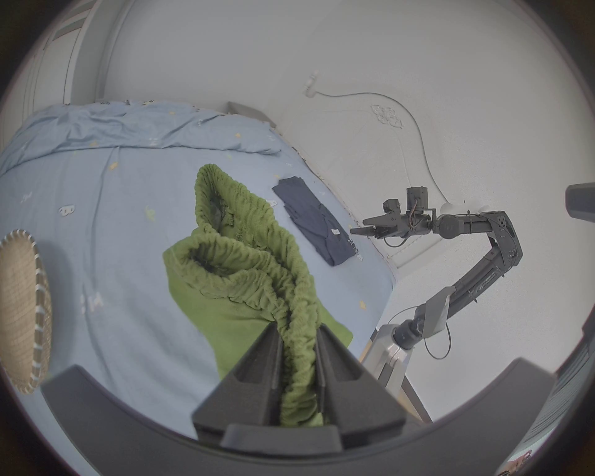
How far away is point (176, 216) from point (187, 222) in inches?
1.28

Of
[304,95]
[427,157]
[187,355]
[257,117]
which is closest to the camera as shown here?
[187,355]

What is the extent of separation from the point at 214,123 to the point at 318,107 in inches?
29.27

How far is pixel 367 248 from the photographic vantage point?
782 millimetres

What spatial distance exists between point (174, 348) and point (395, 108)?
1231mm

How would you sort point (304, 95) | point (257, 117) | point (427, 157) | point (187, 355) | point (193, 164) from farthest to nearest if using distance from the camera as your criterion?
point (257, 117), point (304, 95), point (427, 157), point (193, 164), point (187, 355)

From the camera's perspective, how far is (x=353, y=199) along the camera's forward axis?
0.920m

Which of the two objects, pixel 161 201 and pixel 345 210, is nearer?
pixel 161 201

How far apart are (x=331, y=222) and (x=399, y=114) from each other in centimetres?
71.8

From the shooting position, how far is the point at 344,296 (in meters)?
0.484

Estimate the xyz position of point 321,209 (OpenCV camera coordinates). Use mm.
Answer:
(109, -132, 714)

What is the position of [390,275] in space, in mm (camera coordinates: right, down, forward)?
(480, 190, 746)

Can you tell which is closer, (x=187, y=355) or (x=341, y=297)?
(x=187, y=355)

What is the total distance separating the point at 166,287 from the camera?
24.0cm

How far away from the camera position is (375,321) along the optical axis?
19.26 inches

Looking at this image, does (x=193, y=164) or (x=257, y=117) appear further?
(x=257, y=117)

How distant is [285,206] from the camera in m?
0.598

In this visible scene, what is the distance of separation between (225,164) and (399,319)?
3.940 feet

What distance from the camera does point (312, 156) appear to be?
1.058 meters

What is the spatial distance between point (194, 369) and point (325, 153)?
3.839ft

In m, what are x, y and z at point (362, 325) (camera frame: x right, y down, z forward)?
(0.204, 0.273, 0.448)

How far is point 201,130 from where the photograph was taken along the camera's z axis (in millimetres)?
526

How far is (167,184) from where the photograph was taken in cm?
36.1
